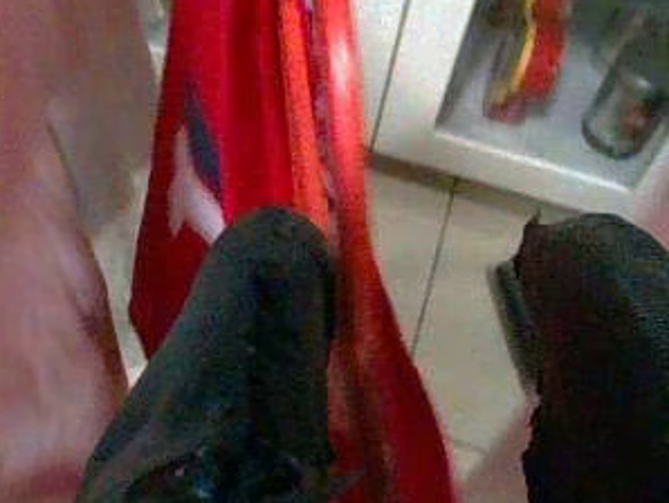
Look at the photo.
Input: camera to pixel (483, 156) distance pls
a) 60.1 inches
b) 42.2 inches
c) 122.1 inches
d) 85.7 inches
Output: b
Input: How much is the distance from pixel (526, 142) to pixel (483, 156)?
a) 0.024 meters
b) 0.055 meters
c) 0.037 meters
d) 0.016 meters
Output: b
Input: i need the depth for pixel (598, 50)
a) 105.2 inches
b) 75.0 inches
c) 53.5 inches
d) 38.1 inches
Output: d
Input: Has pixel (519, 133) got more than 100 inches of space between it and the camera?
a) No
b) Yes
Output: a
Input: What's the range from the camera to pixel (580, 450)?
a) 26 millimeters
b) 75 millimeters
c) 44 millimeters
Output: b
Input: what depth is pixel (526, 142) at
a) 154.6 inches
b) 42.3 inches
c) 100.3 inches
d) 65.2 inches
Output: b
